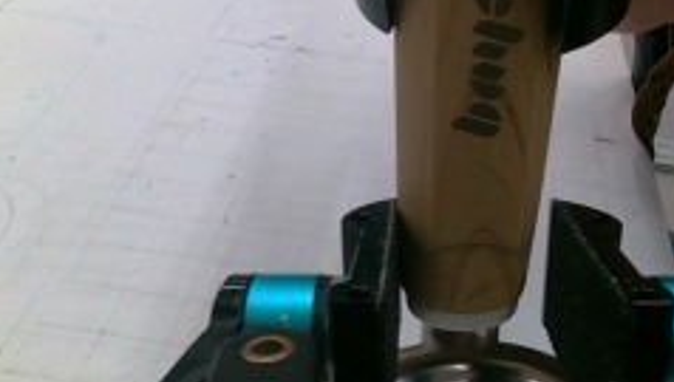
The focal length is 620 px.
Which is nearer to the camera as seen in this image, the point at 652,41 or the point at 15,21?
the point at 652,41

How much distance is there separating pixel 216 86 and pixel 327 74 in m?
0.060

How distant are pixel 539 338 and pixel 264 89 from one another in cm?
19.6

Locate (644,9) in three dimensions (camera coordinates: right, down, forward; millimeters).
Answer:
(100, -59, 191)

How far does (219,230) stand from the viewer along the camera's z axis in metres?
0.266

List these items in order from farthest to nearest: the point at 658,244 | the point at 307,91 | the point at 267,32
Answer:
1. the point at 267,32
2. the point at 307,91
3. the point at 658,244

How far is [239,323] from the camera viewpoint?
7.9 centimetres

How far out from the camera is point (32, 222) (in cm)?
27.0

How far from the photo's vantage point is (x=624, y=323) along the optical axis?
69 mm

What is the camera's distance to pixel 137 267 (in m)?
0.252

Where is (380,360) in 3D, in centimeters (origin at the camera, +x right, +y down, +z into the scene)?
(0.6, 2.1, 7.6)

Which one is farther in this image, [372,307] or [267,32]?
[267,32]

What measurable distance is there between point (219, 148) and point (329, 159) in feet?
0.174

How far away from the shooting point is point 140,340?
228mm

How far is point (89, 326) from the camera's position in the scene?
0.764 feet

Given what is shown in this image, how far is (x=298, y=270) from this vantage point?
25.0cm

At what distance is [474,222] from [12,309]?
0.210 m

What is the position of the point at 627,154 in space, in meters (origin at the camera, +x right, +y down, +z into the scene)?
(0.150, -0.019, 0.303)

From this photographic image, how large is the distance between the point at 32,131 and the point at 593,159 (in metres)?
0.273

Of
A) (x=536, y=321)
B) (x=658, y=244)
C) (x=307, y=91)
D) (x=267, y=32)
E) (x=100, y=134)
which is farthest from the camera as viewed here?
(x=267, y=32)

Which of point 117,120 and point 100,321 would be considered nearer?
point 100,321

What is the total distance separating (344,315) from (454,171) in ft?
0.080

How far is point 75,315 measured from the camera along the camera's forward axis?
0.778 ft
